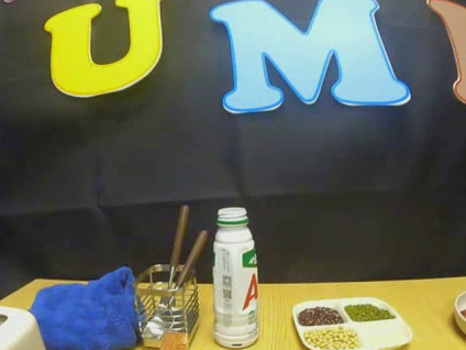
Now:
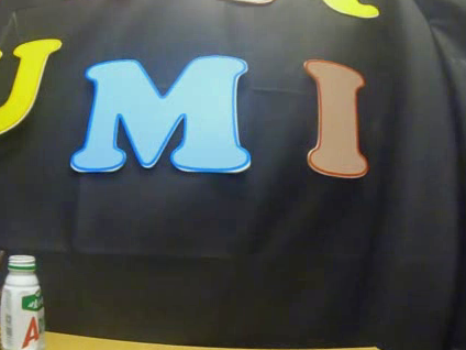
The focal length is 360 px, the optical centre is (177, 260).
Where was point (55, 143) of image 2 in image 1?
[195, 89]
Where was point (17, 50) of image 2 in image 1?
[118, 0]
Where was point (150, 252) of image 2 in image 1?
[327, 191]
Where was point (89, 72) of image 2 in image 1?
[213, 13]
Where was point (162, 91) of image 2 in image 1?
[301, 28]
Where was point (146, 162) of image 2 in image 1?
[307, 98]
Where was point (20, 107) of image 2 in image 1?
[147, 54]
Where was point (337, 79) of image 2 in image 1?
[457, 16]
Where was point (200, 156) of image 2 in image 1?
[360, 90]
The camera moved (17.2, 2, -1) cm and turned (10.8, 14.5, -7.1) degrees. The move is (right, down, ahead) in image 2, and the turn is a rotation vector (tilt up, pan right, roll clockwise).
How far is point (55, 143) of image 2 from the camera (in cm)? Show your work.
Match in image 1: (195, 89)
Lens distortion: too large to triangulate
Depth by eye ≈ 67.9 cm
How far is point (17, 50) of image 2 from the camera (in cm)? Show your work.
Match in image 1: (118, 0)
Lens distortion: too large to triangulate
Depth by eye ≈ 67.6 cm
